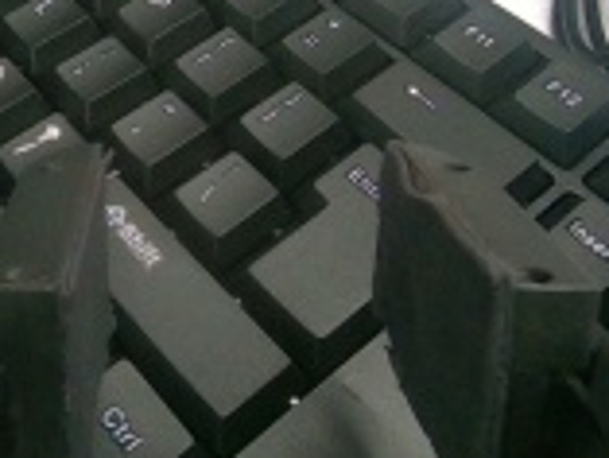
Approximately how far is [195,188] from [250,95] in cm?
2.5

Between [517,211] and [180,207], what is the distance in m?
0.07

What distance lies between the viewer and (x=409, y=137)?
0.15 meters

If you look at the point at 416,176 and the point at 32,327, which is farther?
the point at 416,176

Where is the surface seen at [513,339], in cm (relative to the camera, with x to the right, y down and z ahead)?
(1.7, 0.9, 7.6)

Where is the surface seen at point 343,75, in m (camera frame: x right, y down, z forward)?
(0.007, -0.029, 0.160)

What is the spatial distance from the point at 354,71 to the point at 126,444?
3.20 inches

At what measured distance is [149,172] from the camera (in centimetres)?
14.5

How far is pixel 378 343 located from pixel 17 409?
0.236 feet

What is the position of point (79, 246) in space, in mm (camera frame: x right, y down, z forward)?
(-21, 2, 78)

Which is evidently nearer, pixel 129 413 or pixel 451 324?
pixel 451 324

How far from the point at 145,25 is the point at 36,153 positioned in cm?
3.6

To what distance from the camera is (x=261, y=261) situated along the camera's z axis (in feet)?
0.45

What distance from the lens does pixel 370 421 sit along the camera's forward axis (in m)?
0.13

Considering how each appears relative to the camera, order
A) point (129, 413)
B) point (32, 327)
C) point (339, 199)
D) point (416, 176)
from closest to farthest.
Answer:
point (32, 327) → point (416, 176) → point (129, 413) → point (339, 199)

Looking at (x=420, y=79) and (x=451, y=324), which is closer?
(x=451, y=324)

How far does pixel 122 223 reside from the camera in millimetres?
140

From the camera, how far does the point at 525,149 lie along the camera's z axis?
0.499ft

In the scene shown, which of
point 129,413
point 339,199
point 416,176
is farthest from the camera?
point 339,199

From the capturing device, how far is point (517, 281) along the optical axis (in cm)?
7.5

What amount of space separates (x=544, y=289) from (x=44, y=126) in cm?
10.3

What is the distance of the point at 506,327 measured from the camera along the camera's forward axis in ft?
0.25

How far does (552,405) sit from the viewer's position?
79 mm
